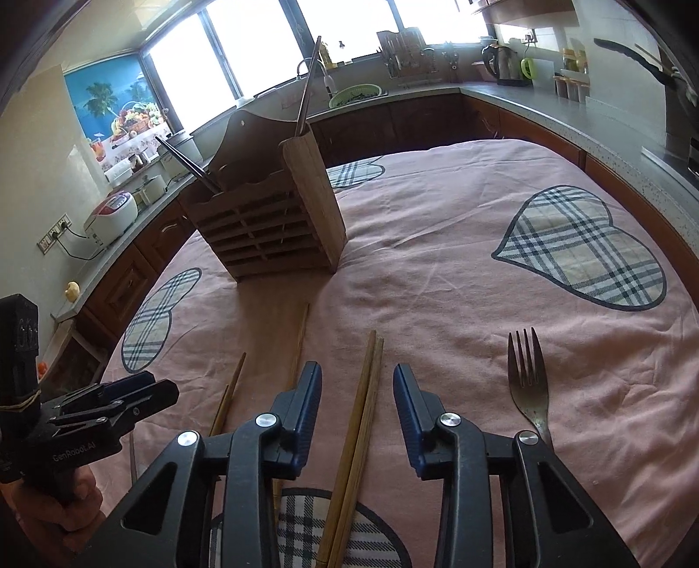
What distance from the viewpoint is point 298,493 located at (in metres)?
0.125

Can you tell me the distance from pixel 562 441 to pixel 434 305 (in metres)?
0.131

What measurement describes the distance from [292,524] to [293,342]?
0.448 feet

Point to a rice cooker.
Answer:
(112,214)

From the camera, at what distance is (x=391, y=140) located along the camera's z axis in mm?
1055

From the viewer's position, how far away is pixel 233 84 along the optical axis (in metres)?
1.310

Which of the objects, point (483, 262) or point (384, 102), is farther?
point (384, 102)

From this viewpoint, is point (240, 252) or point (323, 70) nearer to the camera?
point (240, 252)

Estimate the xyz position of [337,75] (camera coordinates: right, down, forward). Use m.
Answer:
(-0.104, -1.331, 1.193)

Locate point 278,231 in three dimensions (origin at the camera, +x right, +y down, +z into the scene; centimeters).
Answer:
(-6.9, -6.0, 23.1)

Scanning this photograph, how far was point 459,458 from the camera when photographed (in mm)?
61

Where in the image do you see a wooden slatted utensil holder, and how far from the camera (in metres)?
(271, 219), 0.220 metres

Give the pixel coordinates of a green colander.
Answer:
[354, 96]

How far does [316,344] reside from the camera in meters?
0.199

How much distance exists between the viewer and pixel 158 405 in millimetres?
142

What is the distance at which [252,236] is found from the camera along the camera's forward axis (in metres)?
0.240

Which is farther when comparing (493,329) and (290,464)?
(493,329)

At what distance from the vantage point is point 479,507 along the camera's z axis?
0.141ft

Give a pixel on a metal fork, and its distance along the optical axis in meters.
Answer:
(529, 389), 0.127 meters

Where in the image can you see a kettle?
[503,64]

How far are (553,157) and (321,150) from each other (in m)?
1.069

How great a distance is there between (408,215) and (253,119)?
0.192 m
